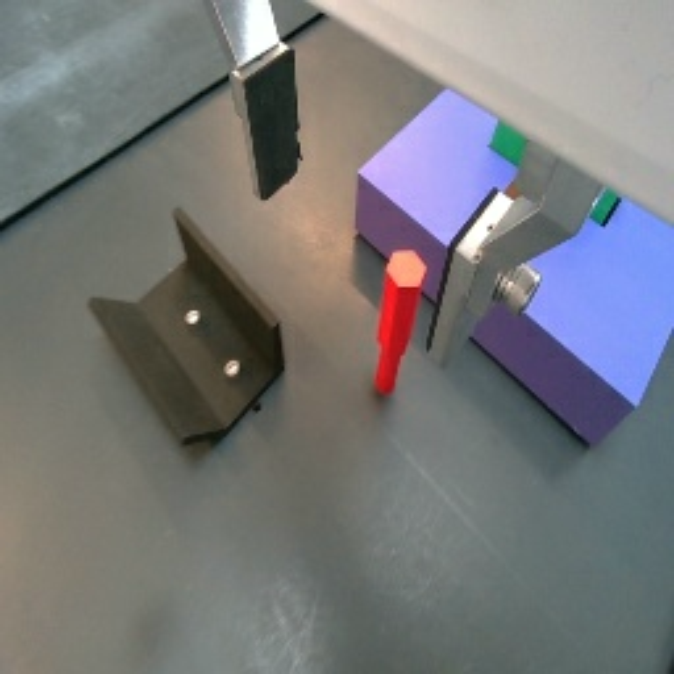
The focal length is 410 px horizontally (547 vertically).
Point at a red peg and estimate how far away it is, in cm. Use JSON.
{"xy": [406, 272], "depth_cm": 23.0}
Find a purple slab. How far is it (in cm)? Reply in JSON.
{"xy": [593, 338], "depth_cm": 26.7}
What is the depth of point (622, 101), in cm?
5.4
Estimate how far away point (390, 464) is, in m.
0.29
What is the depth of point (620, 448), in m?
0.29
